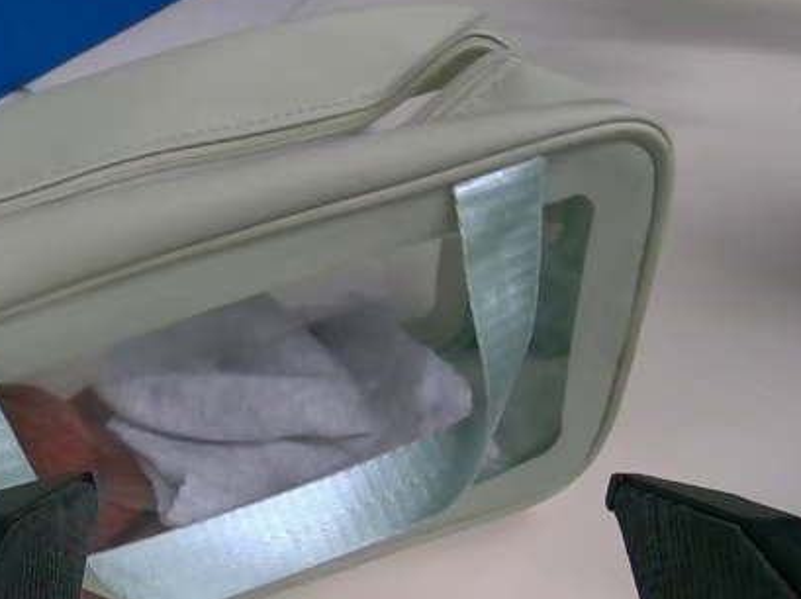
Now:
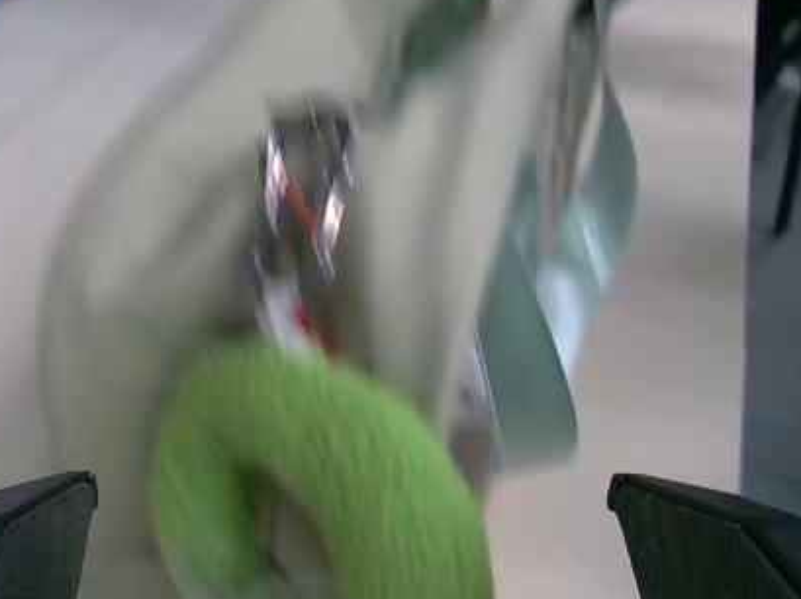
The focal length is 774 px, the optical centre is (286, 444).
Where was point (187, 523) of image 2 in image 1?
moved
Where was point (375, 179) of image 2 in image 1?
moved
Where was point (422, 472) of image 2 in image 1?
moved
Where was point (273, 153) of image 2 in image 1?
moved
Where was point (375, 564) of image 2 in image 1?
moved
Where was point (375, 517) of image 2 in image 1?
moved
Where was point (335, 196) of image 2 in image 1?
moved
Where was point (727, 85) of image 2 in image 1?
out of view
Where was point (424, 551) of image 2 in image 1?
moved
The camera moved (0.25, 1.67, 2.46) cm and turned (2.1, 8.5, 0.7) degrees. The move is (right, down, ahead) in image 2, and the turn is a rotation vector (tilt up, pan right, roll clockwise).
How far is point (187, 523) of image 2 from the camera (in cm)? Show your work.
In image 1: it moved, so can't triangulate
Estimated depth ≈ 12.9 cm
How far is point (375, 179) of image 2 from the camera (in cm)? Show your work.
In image 1: it moved, so can't triangulate
Estimated depth ≈ 12.7 cm
